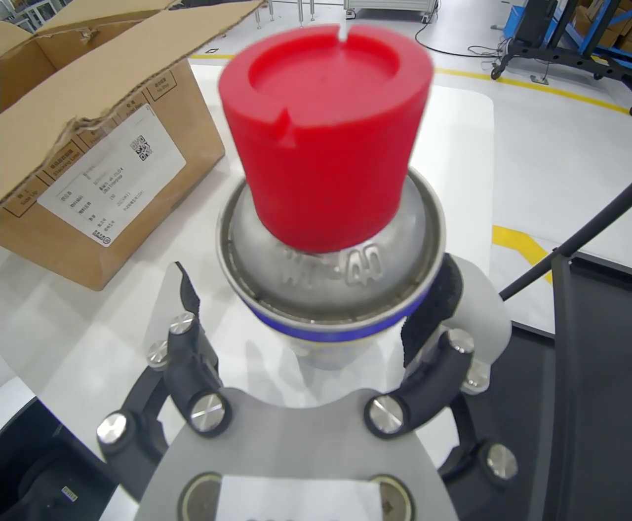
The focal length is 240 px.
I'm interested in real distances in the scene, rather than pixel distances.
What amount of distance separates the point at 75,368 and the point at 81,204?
0.151 meters

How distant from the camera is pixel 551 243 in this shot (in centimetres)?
93.1

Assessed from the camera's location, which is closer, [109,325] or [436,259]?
[436,259]

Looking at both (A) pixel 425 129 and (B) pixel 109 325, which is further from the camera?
(A) pixel 425 129

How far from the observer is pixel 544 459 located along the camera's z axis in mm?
529

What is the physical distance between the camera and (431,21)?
2277 millimetres

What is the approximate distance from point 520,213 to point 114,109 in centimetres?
138.2

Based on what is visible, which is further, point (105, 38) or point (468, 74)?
point (468, 74)

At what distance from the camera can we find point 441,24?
222.4cm

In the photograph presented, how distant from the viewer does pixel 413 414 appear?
0.194 ft

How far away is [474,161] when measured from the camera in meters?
0.270

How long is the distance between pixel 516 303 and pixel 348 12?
11.323ft

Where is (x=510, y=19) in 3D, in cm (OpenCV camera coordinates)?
(196.9, -227.3, 194.4)

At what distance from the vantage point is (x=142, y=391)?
0.076 meters

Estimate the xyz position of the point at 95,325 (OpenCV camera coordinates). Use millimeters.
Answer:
(-211, 71, 224)

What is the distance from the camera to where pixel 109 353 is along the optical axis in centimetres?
20.9

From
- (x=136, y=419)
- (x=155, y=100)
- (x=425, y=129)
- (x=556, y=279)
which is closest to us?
(x=136, y=419)

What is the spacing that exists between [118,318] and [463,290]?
0.286 metres

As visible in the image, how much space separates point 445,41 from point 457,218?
9.230 feet

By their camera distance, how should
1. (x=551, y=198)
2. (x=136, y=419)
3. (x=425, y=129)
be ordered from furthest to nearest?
1. (x=551, y=198)
2. (x=425, y=129)
3. (x=136, y=419)

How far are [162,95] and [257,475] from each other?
30.0cm

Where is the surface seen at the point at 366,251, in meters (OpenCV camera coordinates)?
(0.016, 0.000, 0.067)

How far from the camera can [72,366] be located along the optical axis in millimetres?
206
